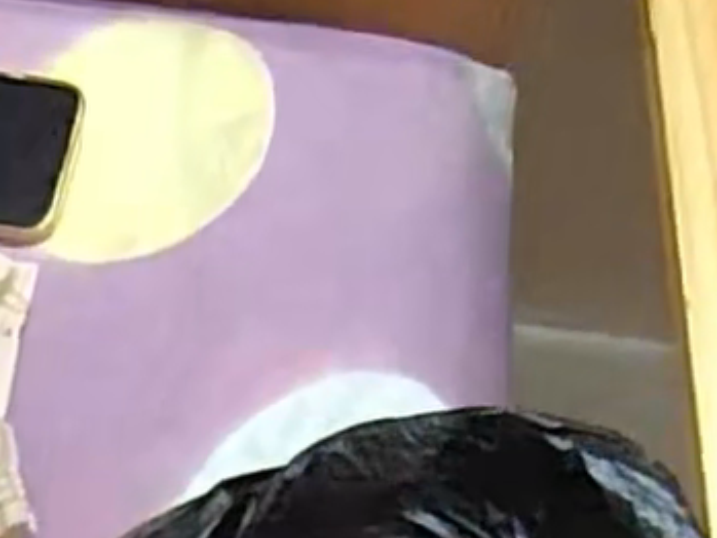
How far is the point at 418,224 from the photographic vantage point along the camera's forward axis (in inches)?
22.48

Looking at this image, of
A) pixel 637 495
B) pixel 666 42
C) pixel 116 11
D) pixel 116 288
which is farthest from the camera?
pixel 116 11

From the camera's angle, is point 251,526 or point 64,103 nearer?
point 251,526

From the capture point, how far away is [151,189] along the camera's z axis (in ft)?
1.768

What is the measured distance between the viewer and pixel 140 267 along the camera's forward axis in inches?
20.92

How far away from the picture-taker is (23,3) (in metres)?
0.585

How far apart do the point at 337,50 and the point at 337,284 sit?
4.34 inches

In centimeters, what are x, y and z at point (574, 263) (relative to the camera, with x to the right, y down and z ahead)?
(10.2, -0.3, 63.9)

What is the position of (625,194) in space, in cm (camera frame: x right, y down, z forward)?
(12.2, -3.5, 62.3)

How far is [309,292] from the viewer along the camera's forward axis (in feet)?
1.814

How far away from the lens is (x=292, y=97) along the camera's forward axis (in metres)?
0.574

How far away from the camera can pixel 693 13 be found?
404mm

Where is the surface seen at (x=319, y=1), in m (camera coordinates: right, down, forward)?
(-0.018, -0.121, 0.599)

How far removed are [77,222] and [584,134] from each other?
23.5 cm

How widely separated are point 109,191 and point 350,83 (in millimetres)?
118

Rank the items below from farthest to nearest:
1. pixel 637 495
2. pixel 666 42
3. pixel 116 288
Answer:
pixel 116 288 > pixel 666 42 > pixel 637 495

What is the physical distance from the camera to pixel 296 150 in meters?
0.568

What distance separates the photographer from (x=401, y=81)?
0.586 meters

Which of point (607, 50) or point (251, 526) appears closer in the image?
point (251, 526)

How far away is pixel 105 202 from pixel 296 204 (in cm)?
8.1

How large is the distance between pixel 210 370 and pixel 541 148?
0.642 feet

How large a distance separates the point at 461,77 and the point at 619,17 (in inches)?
2.82

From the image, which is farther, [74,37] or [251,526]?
[74,37]
